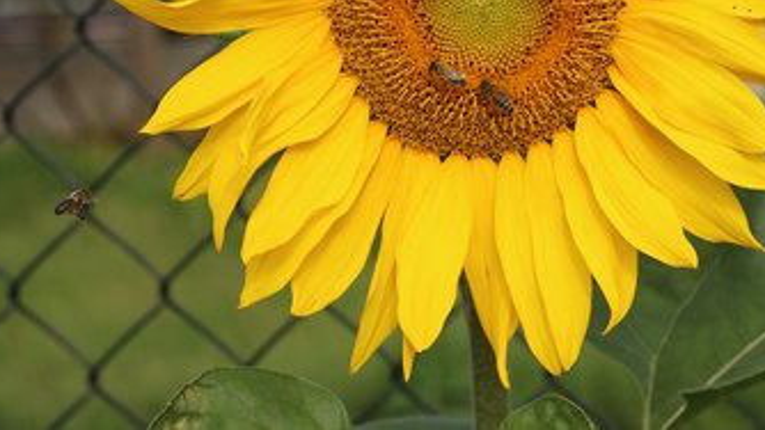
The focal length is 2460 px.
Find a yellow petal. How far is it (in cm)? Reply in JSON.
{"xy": [383, 261], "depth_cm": 68.6}
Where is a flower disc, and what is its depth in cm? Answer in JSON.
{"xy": [477, 8], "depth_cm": 71.2}
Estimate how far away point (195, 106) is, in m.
0.668
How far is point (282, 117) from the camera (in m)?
0.684
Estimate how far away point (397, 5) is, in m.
0.698
